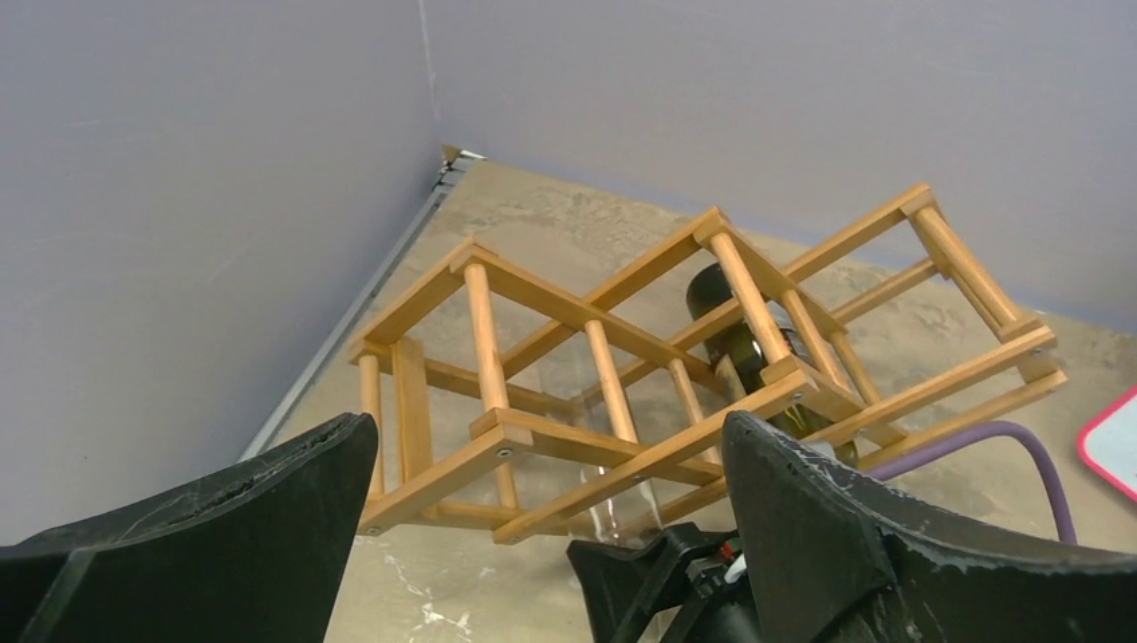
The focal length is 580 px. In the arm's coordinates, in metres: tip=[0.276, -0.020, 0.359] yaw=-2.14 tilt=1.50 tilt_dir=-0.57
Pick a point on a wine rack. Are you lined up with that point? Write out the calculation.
Wine rack: at (604, 375)
Spot straight below the gripper: below the picture
Gap right in the picture ≈ 0.039 m
Gap up in the picture ≈ 0.133 m
Picture right, in the arm's axes = (cos(yaw), sin(yaw)) = (cos(-2.14), sin(-2.14)) = (-0.539, -0.842)
Picture up, in the arm's axes = (-sin(yaw), cos(yaw)) = (0.842, -0.539)
Move = gap right · picture right + gap up · picture up = 0.039 · (-0.539, -0.842) + 0.133 · (0.842, -0.539) = (0.091, -0.105) m
New position = tip + move = (0.276, -0.020) + (0.091, -0.105) = (0.367, -0.125) m
Length of the move = √(0.091² + (-0.105)²) = 0.139 m
Lined up (within 0.02 m)? 0.139 ≥ 0.02, so no
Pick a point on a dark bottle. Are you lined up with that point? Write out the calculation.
Dark bottle: at (731, 328)
Spot straight below the gripper: below the picture
Gap right in the picture ≈ 0.152 m
Gap up in the picture ≈ 0.221 m
Picture right, in the arm's axes = (cos(yaw), sin(yaw)) = (cos(-2.14), sin(-2.14)) = (-0.539, -0.842)
Picture up, in the arm's axes = (-sin(yaw), cos(yaw)) = (0.842, -0.539)
Move = gap right · picture right + gap up · picture up = 0.152 · (-0.539, -0.842) + 0.221 · (0.842, -0.539) = (0.104, -0.247) m
New position = tip + move = (0.276, -0.020) + (0.104, -0.247) = (0.380, -0.267) m
Length of the move = √(0.104² + (-0.247)²) = 0.268 m
Lined up (within 0.02 m)? 0.268 ≥ 0.02, so no
